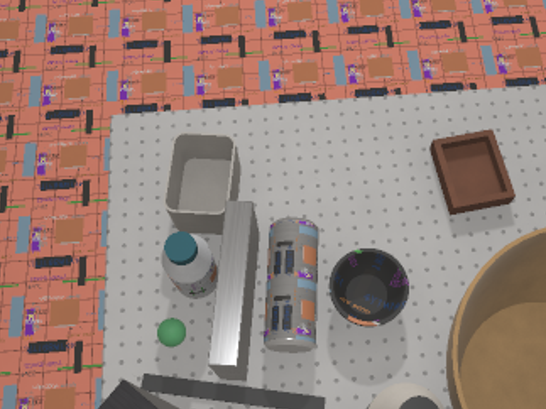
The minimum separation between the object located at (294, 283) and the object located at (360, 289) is 0.013 meters.
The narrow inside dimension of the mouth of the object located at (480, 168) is 0.057 meters.
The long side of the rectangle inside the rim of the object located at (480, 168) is 0.072 meters.
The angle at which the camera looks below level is 67 deg.
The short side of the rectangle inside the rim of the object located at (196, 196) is 0.063 meters.
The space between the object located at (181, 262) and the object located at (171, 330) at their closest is 0.028 meters.
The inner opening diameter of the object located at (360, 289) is 0.074 meters.
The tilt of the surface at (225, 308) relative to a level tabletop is 0 deg.
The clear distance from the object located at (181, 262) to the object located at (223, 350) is 0.013 meters.
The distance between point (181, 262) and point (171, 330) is 0.087 meters.
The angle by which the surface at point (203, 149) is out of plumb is 0 deg.
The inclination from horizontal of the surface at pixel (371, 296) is 0 deg.
